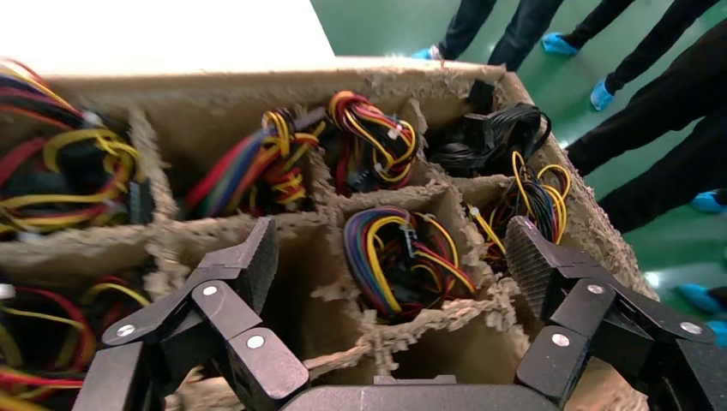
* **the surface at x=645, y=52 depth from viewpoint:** 167 centimeters
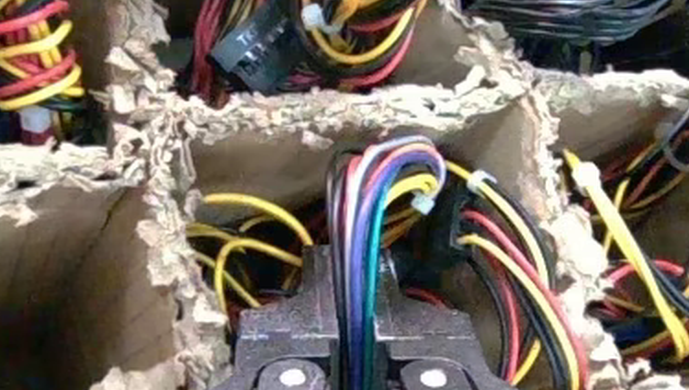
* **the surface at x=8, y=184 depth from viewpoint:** 14 centimeters
